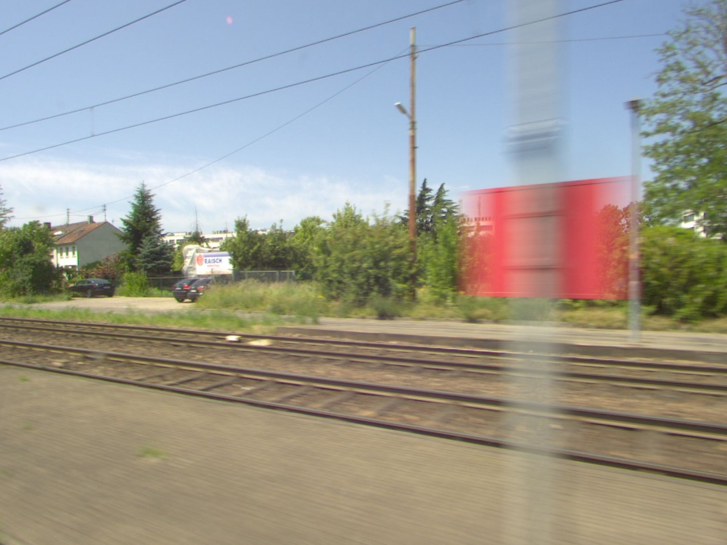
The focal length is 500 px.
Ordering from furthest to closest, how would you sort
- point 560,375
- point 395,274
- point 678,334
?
point 395,274, point 678,334, point 560,375

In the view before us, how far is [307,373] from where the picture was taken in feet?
26.8

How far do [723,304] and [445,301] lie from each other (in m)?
8.65

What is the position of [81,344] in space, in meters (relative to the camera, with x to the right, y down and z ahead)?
(-6.79, 1.67, 11.72)

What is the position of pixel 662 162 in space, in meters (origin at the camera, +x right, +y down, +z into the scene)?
(14.81, -5.24, 25.26)

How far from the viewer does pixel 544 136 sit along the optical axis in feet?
5.95

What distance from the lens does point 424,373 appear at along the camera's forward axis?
27.2ft

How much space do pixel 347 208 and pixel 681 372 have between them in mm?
38498

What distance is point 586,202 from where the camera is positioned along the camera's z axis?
1.85 meters

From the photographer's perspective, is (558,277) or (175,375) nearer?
(558,277)

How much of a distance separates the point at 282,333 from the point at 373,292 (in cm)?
812

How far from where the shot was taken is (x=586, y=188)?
1844 millimetres

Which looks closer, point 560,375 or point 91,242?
point 560,375

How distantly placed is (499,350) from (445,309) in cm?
925

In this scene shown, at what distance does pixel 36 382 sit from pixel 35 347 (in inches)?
224

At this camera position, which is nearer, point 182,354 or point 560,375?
point 560,375

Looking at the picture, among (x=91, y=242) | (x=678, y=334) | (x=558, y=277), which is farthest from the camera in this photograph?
(x=91, y=242)

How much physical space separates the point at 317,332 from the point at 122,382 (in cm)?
560

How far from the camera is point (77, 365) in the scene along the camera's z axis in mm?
9165

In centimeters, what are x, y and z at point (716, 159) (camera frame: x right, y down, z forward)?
(1583, -485, 2294)

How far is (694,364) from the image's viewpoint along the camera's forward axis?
27.4 feet

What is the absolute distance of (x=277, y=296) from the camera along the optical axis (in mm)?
24011

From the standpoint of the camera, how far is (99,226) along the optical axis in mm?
74509
